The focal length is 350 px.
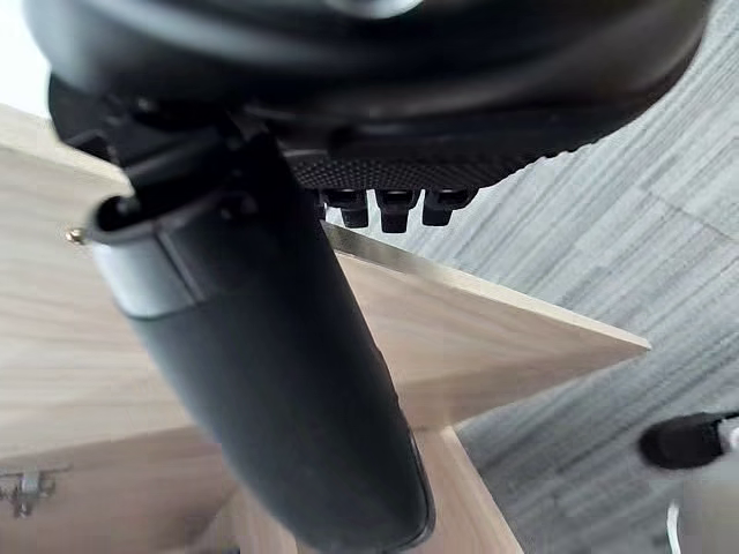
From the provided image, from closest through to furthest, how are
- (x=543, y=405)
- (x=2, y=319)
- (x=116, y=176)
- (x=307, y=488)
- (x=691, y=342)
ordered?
(x=307, y=488) < (x=116, y=176) < (x=2, y=319) < (x=691, y=342) < (x=543, y=405)

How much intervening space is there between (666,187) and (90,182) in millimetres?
754

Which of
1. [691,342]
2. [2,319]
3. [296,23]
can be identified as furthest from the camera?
[691,342]

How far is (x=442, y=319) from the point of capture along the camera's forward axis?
0.213m

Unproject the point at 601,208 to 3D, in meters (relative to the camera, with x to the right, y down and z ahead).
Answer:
(0.418, -0.132, 0.652)

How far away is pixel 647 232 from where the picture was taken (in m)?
0.593

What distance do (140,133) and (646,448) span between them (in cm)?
73.7

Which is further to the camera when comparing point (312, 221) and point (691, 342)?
point (691, 342)

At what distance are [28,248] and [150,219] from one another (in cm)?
9.8

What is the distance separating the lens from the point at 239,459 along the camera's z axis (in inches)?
2.37

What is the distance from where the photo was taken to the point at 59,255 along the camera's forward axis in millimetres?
118

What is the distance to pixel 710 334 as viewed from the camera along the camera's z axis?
514 millimetres

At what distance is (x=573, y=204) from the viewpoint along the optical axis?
27.16 inches

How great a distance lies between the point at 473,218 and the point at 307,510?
0.860 meters

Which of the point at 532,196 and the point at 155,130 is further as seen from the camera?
the point at 532,196

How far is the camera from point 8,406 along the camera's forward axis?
19.8 cm

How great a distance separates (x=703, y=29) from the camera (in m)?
0.050

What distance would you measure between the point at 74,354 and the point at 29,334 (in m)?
0.027

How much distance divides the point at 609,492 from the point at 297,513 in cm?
71.9

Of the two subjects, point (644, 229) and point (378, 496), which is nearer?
point (378, 496)

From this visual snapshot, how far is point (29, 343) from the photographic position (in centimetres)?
15.9

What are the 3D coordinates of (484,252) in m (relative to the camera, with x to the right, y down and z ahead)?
(0.254, -0.065, 0.824)

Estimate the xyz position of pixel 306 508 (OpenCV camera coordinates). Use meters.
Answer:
(-0.013, 0.043, 0.065)
